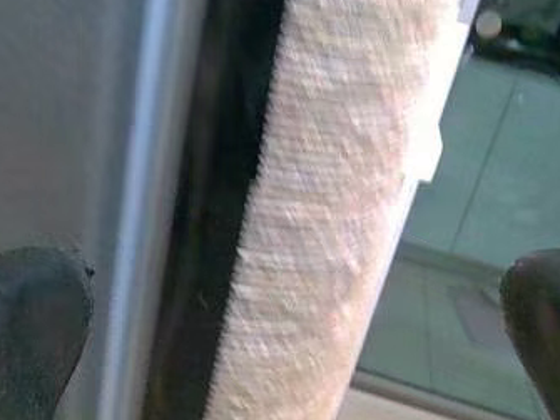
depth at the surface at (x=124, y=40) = 9.7 cm
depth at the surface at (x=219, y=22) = 9.5 cm
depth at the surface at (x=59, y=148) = 10.7 cm
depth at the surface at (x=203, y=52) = 9.7 cm
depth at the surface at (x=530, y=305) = 9.4 cm
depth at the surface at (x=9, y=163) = 10.9 cm
